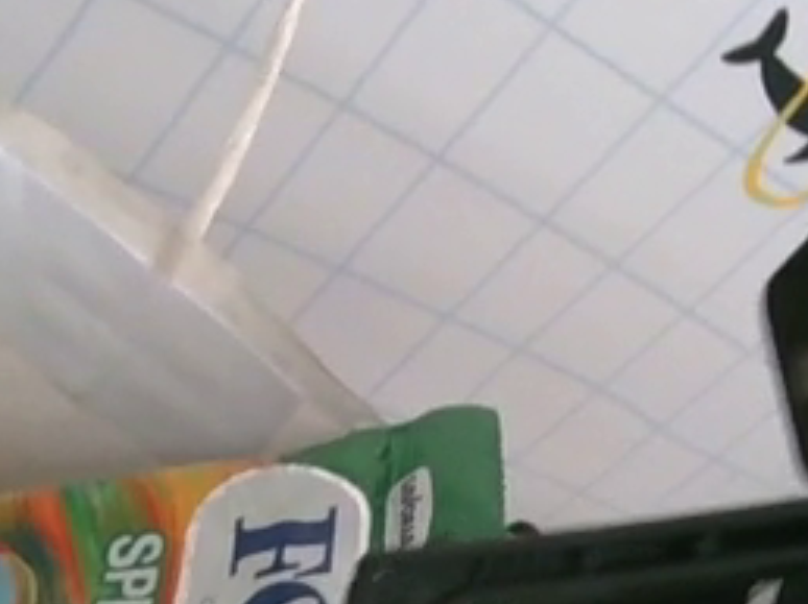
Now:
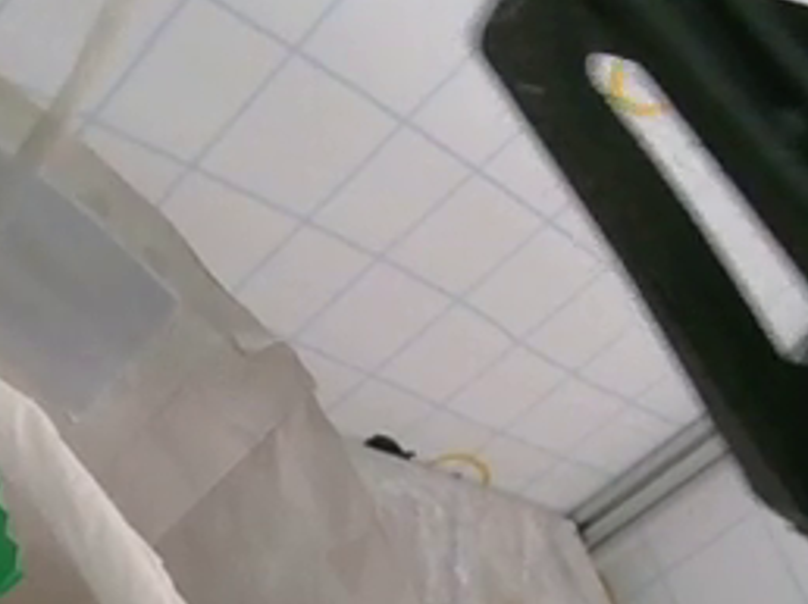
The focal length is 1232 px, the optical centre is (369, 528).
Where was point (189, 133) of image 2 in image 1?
[339, 239]
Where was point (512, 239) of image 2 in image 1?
[650, 330]
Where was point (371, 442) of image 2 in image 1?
hidden
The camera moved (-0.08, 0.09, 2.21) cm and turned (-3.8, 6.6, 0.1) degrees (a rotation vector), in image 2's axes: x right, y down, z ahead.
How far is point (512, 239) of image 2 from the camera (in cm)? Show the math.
Same point in image 1: (650, 330)
Lens distortion: small
With the camera's turn undone = (650, 330) rotated by (3.8, -6.6, -0.1) degrees = (506, 249)
Shift in y = 249 − 239 = 10 px
Pixels from centre = 249 − 528 = -279 px
Depth = (focal length × move down − pixels from centre × move ahead) ÷ shift = (1232 × 0.09 − (-279) × 2.21) ÷ 10 = (110.88 − (-616.59)) ÷ 10 = 727.47 ÷ 10 = 72.7 cm
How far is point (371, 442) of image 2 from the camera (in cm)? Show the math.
Same point in image 1: hidden, so can't triangulate
Depth by eye ≈ 86.7 cm
